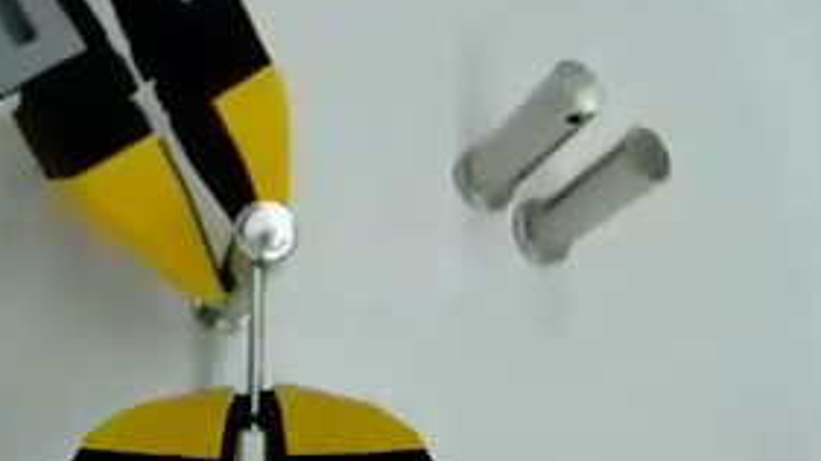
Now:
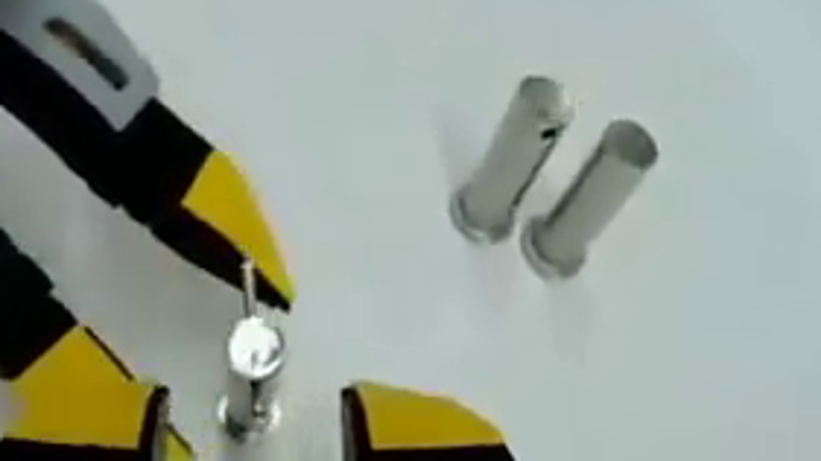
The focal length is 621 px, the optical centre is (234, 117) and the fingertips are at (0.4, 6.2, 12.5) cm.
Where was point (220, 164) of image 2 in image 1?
[270, 80]
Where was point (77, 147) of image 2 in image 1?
[135, 7]
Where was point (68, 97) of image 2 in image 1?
out of view
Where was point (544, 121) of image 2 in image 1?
[571, 107]
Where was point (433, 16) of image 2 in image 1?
out of view
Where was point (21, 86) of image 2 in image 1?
out of view
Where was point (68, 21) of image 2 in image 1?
out of view
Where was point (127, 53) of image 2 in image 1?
out of view
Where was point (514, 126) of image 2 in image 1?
[541, 104]
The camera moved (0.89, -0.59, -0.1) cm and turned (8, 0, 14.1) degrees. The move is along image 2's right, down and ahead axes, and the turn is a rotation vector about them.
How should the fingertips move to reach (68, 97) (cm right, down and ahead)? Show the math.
Match in image 1: out of view, so can't triangulate
Depth by eye ~ 15.4 cm
Right of the camera = (x - centre x) * depth / focal length = (68 - 234) * 15.4 / 621 = -4.1 cm
Down from the camera = (y - centre y) * depth / focal length = (97 - 117) * 15.4 / 621 = -0.5 cm
From the fingertips = (right, down, depth) - fingertips = (-4.1, -0.5, 15.4) - (0.4, 6.2, 12.5) = (-4.5, -6.7, 2.9) cm
Is that point where the fingertips would close? no
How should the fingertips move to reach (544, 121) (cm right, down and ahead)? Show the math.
Match in image 1: (571, 107)
Lens distortion: too large to triangulate
Depth by eye ~ 16.5 cm
Right of the camera ~ 9.0 cm
Down from the camera ~ 0.1 cm
From the fingertips = (right, down, depth) - fingertips = (9.0, 0.1, 16.5) - (0.4, 6.2, 12.5) = (8.6, -6.1, 4.0) cm
Is that point where the fingertips would close? no
